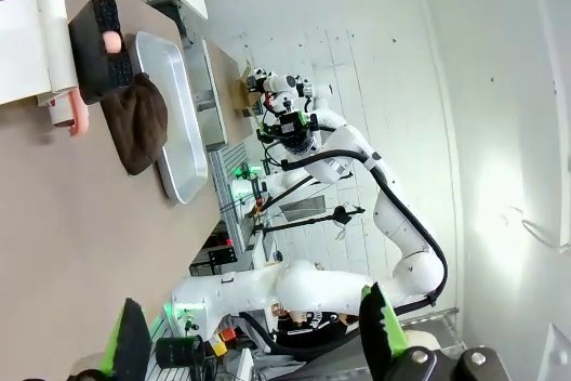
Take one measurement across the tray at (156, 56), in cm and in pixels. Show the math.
Real size ≈ 36.8 cm
Opposite edges: (150, 35), (192, 197)
Size in pixels = √((192 − 150)² + (197 − 35)²) = 167 px
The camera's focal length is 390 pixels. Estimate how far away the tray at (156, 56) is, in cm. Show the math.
Depth = focal length × real size / size in pixels = 390 × 36.8 / 167 = 85.9 cm
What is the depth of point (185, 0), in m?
1.306
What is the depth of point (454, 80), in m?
3.094
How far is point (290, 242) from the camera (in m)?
4.156
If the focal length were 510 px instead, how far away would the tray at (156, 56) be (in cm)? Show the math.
Depth = focal length × real size / size in pixels = 510 × 36.8 / 167 = 112.4 cm
